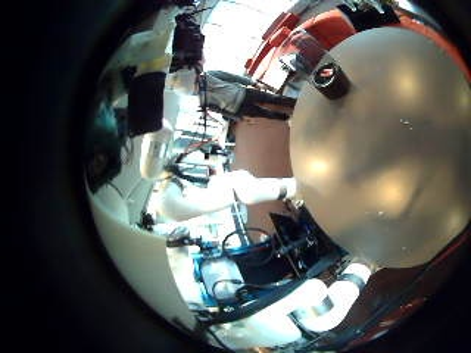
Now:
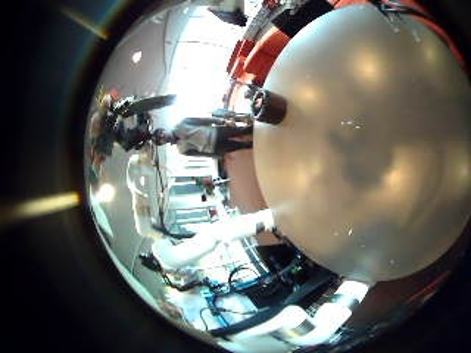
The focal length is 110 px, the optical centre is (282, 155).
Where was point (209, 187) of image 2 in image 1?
[214, 147]
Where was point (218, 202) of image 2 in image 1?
[219, 163]
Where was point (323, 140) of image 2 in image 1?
[379, 128]
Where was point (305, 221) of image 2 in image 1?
[337, 196]
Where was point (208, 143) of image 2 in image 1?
[233, 101]
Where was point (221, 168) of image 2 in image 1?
[231, 131]
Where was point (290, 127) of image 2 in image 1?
[348, 107]
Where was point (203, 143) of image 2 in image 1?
[228, 100]
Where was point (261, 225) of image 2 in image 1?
[284, 192]
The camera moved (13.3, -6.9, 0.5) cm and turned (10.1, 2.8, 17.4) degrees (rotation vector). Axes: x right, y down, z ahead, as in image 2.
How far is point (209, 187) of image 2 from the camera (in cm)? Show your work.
In image 1: (214, 147)
Lens distortion: too large to triangulate
Estimated depth ≈ 408.9 cm
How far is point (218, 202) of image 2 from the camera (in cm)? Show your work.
In image 1: (219, 163)
Lens distortion: too large to triangulate
Estimated depth ≈ 436.5 cm
